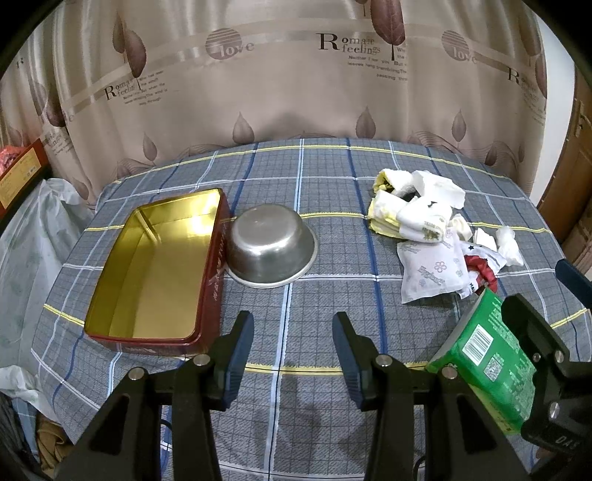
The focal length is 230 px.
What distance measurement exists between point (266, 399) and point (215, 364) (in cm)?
14.0

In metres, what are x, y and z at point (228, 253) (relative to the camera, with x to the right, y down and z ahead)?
(-0.079, -0.001, 0.273)

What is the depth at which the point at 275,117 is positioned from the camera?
43.4cm

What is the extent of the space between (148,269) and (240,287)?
0.156 meters

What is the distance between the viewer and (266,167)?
43.5 centimetres

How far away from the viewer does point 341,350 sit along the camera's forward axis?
0.318 feet

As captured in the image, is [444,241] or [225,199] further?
[225,199]

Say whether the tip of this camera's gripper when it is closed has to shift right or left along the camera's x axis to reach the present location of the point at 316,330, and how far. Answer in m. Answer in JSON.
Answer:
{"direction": "right", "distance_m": 0.025}

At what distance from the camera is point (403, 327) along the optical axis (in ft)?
0.693

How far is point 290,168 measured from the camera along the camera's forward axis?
0.425 m

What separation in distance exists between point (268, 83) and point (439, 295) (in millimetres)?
488

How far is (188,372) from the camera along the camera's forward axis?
67 mm

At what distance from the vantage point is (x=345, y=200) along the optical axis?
1.146ft

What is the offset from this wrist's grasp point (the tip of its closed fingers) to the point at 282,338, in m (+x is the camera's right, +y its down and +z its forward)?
(-0.009, 0.050, 0.088)

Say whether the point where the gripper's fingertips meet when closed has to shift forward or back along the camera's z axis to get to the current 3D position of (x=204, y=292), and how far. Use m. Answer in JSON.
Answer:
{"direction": "forward", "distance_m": 0.077}

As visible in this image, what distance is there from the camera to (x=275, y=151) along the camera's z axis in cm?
46.2

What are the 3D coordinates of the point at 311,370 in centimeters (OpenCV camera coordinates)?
(1.8, 10.9, 19.4)

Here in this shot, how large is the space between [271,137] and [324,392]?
1.640 ft

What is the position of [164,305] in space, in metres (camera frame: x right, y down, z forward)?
(-0.162, 0.064, 0.252)

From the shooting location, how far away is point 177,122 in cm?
43.0

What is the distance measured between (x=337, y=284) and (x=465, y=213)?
29.2cm

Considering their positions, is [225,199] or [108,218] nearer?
[225,199]

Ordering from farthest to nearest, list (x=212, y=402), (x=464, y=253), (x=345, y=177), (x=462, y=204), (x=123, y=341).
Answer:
(x=345, y=177), (x=462, y=204), (x=464, y=253), (x=123, y=341), (x=212, y=402)

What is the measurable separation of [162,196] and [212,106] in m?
0.228

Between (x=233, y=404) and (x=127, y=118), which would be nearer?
(x=233, y=404)

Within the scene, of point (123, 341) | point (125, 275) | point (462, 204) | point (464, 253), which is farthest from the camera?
point (125, 275)

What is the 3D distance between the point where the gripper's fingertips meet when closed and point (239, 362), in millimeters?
52
